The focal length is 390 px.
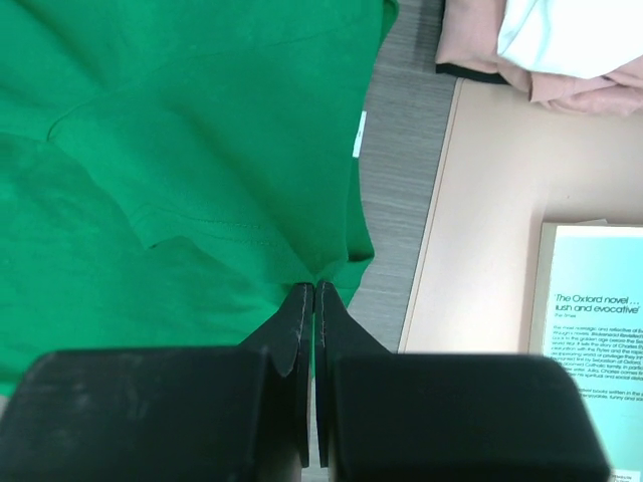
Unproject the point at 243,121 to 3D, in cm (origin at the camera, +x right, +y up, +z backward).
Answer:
(-4.8, 7.2, -23.5)

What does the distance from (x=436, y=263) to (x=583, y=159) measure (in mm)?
123

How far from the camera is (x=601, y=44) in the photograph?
0.644ft

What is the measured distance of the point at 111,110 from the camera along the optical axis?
0.23 metres

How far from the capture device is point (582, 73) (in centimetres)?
20.7

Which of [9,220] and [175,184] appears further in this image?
[9,220]

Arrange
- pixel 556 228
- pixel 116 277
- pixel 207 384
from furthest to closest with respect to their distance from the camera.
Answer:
1. pixel 116 277
2. pixel 556 228
3. pixel 207 384

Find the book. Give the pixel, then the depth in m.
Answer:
(593, 341), 0.264 m

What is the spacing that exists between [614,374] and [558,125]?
0.574ft

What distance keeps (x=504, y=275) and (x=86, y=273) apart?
0.993 ft

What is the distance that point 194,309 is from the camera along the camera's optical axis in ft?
0.95

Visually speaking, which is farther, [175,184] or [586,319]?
[586,319]

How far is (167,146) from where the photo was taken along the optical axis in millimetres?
225

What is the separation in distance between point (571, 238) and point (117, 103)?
0.29 meters

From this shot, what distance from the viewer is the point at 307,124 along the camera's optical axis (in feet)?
0.79

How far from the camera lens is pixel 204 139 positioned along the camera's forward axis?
0.763 ft

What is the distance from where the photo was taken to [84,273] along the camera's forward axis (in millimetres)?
281

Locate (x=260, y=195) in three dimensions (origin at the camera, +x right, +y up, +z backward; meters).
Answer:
(-0.038, 0.027, -0.237)
